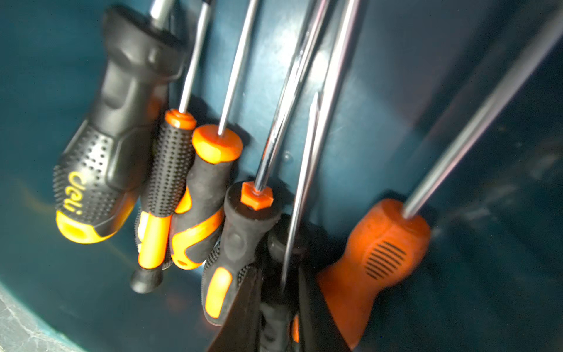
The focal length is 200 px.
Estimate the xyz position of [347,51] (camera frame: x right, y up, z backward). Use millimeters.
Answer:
(23, 36, -65)

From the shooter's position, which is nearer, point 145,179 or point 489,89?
point 489,89

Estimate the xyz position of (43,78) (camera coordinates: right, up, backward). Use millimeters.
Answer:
(-77, 28, -64)

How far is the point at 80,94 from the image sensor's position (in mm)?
73

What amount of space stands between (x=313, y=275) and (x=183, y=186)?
70 millimetres

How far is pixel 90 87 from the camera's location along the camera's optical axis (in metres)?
0.07

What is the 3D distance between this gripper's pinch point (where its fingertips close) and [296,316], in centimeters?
1.3

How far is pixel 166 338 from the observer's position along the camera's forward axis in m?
0.12

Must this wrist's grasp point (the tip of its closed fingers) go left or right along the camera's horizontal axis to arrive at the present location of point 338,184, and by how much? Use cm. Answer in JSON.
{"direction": "right", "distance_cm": 2.2}

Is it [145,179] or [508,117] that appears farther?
[145,179]

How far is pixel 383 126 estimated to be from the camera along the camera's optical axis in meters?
0.07

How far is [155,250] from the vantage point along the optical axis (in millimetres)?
96

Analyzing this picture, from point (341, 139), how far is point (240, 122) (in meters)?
0.04

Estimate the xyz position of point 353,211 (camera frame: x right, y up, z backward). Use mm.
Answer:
(35, -17, -90)

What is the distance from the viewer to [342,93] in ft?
0.23

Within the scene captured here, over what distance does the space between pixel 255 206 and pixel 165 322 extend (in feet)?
0.33

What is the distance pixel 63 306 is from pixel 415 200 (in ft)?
0.55

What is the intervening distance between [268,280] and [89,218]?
73mm

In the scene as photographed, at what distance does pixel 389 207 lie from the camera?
0.07m

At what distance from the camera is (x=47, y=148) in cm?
7.3

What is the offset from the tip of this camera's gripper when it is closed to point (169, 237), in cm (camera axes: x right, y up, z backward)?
(-5.9, 2.0, -0.4)

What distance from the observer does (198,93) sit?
3.31 inches

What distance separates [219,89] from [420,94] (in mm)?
74

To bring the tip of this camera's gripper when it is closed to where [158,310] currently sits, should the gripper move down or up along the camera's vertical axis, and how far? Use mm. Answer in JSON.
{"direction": "down", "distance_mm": 29}
